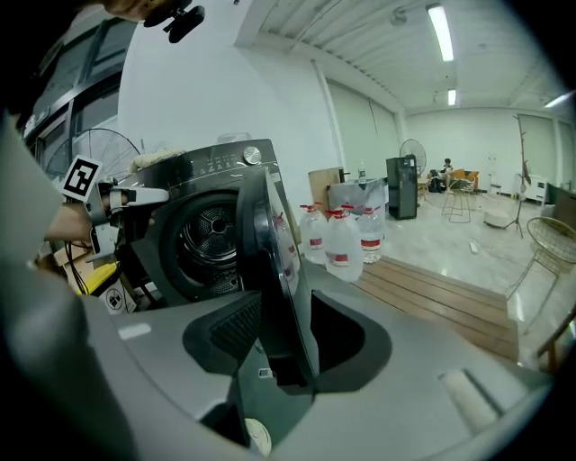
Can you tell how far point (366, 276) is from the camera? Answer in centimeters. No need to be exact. Somewhere near 94 centimeters.
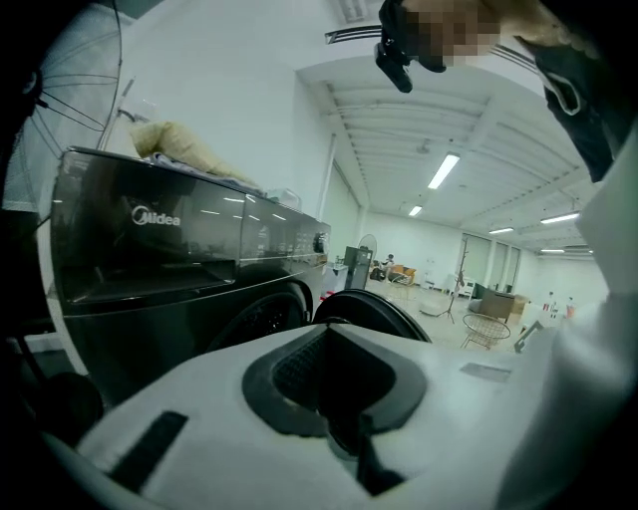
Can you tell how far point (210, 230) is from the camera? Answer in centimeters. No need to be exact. Somewhere near 15 centimeters.
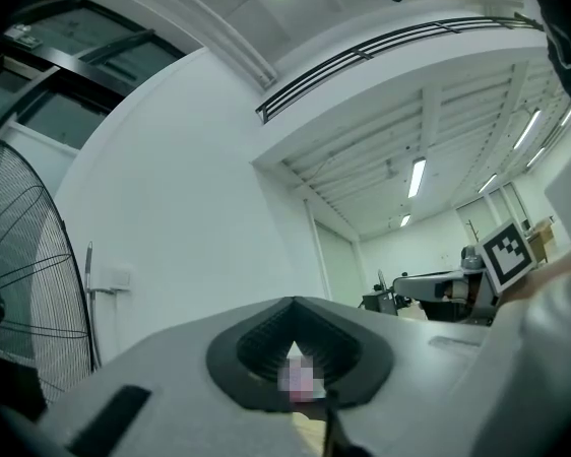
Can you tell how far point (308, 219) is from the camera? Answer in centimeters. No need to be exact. Somewhere near 220 centimeters.
